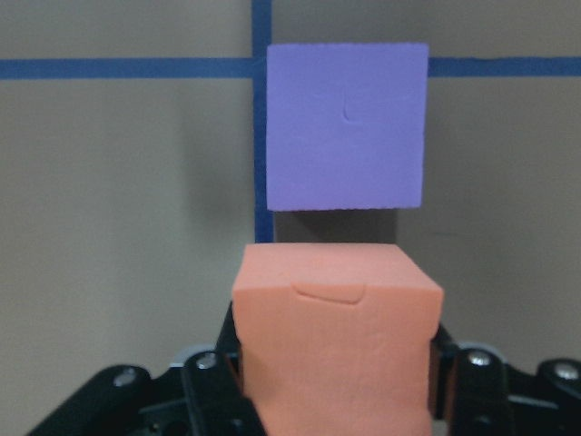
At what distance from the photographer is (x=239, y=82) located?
0.211 metres

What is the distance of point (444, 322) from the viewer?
0.229 metres

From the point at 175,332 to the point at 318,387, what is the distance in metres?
0.125

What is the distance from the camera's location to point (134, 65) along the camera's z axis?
0.210 meters

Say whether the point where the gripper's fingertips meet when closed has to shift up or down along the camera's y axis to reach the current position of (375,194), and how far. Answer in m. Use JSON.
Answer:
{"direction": "up", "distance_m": 0.047}

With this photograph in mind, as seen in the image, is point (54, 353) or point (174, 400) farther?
point (54, 353)

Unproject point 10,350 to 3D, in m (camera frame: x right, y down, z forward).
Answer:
(-0.156, 0.072, 0.229)

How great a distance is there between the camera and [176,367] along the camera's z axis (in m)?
0.107

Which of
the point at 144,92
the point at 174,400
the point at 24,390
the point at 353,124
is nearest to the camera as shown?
the point at 174,400

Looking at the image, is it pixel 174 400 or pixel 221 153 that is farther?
pixel 221 153

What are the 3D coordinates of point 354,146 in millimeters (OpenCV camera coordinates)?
(20, -25, 154)

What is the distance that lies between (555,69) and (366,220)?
0.121m

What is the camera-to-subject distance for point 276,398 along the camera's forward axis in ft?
0.418

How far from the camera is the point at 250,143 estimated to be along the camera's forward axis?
21.5 cm

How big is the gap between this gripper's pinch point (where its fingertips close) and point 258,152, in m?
0.096

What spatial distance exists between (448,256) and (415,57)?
4.48 inches

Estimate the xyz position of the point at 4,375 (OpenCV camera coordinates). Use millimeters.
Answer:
(-161, 87, 231)

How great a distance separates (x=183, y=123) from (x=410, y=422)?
167 mm

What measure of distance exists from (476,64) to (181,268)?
0.183 m

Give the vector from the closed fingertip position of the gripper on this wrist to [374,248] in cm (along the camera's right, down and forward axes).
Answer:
(1.8, -2.7, 0.3)

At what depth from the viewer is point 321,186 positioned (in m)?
0.155

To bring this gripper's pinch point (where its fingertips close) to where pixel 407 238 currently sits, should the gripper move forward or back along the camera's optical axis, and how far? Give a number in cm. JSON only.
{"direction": "forward", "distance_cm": 6.4}

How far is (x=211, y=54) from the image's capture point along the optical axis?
21.0cm

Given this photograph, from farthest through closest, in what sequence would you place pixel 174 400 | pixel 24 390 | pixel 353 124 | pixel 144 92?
pixel 24 390
pixel 144 92
pixel 353 124
pixel 174 400

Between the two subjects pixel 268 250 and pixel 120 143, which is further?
pixel 120 143

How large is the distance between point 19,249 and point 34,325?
0.042 metres

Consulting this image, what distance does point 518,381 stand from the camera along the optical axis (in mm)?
107
